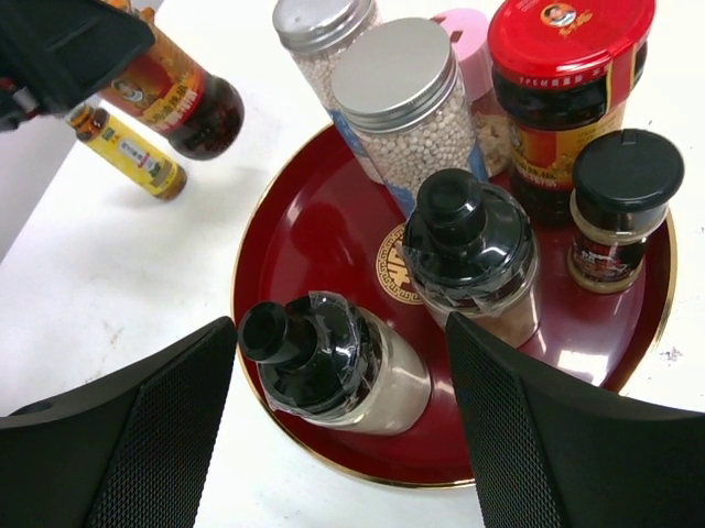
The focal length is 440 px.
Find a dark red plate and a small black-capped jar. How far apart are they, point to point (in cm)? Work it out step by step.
Dark red plate: at (324, 230), depth ≈ 36.7 cm
Small black-capped jar: at (628, 175), depth ≈ 17.7 cm
Gap in the image plane ≈ 13.9 cm
Depth gap = 36.7 - 17.7 = 19.0 cm
Distance = √(gap in the image plane² + depth gap²) = √(13.9² + 19.0²) = 23.5 cm
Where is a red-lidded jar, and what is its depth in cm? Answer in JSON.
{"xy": [568, 59], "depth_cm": 17.5}
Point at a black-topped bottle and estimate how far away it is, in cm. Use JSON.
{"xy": [336, 369], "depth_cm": 18.8}
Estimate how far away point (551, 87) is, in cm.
18.3
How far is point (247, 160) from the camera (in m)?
0.447
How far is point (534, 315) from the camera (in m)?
0.244
